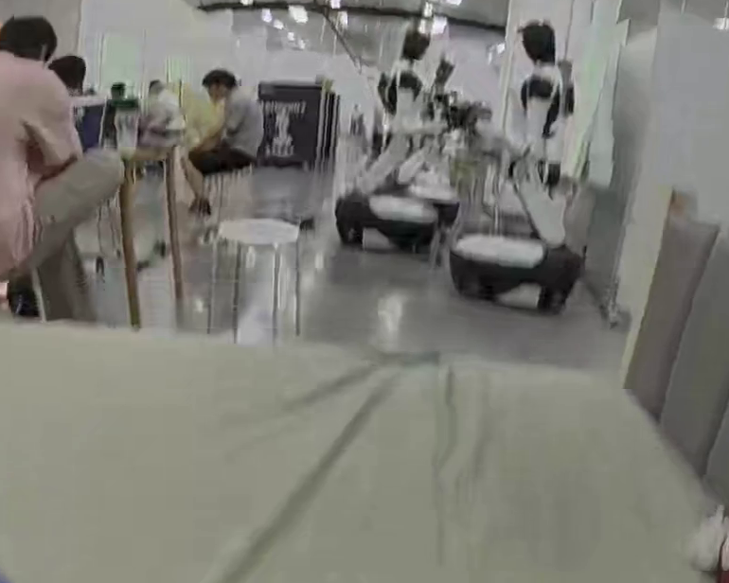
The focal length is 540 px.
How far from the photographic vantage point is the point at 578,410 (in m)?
0.830

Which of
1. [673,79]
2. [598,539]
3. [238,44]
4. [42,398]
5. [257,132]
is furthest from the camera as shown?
[238,44]

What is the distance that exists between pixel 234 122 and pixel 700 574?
410.0cm

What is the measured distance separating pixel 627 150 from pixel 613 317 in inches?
39.35

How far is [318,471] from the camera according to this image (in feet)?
2.044

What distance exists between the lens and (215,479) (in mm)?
589

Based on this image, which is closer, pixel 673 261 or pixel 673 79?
pixel 673 261

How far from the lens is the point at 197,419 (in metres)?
0.706

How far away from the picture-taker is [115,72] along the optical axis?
240.77 inches

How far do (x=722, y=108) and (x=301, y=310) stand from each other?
2.479 m

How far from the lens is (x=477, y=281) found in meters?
2.864

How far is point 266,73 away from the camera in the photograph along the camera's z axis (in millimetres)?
6633

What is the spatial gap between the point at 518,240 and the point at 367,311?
0.924 metres

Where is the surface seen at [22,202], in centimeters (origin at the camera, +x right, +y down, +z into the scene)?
(-94.6, -28.5, 131.5)

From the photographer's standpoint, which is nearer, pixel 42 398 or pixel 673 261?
pixel 42 398

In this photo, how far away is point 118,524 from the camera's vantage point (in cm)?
49.5

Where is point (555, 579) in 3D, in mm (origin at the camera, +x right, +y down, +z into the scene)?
(199, 291, 477)

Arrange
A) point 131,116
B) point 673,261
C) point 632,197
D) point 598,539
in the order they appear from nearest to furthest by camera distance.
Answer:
point 598,539 → point 673,261 → point 131,116 → point 632,197

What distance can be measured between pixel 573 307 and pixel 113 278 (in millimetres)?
2591

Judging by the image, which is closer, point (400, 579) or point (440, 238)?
point (400, 579)

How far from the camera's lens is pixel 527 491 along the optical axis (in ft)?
2.035

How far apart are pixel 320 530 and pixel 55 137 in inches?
56.15

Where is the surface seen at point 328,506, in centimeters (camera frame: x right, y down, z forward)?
(-4.2, 23.8, 56.6)
